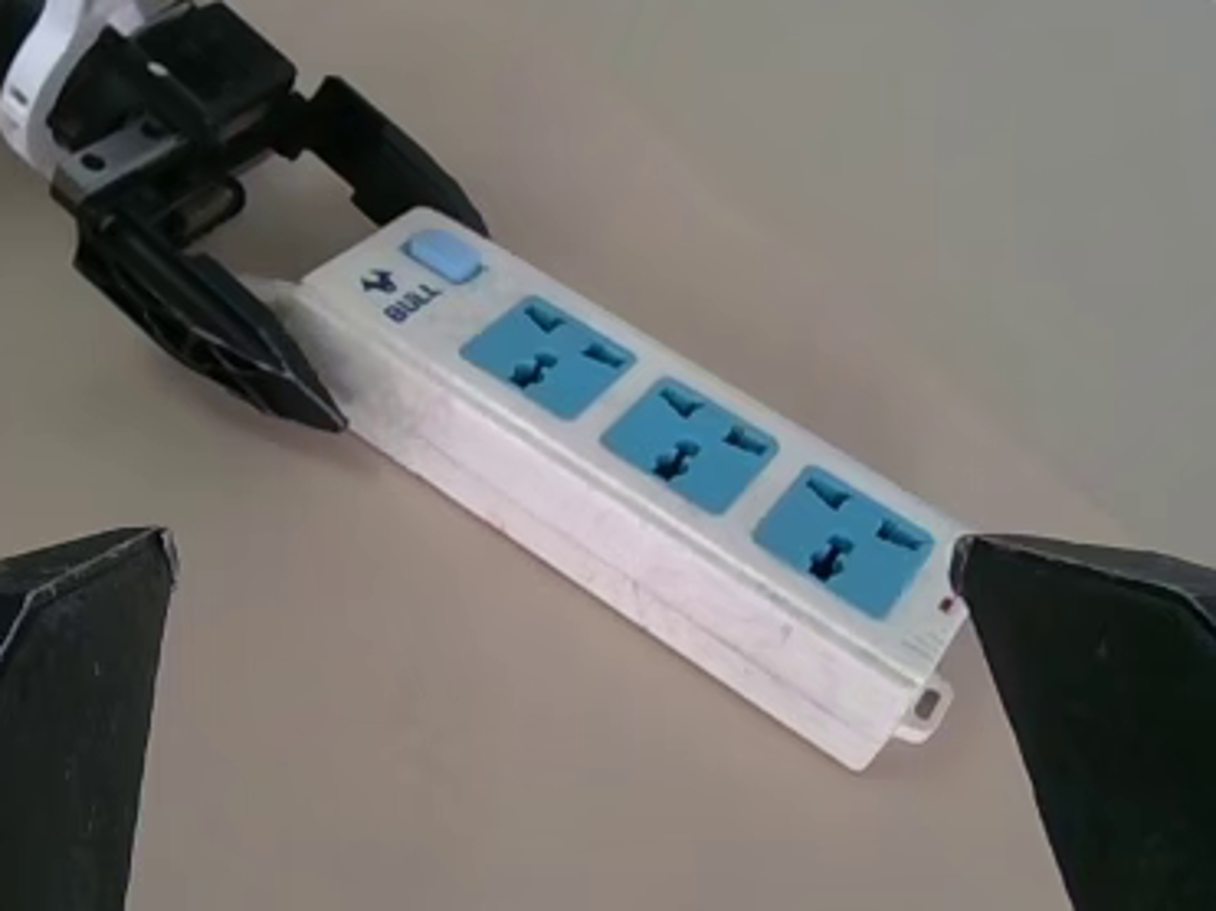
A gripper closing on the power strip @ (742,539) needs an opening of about 6.2 cm.
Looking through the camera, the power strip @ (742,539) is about 29.1 cm away.
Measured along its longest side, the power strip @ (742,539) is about 17.2 cm.
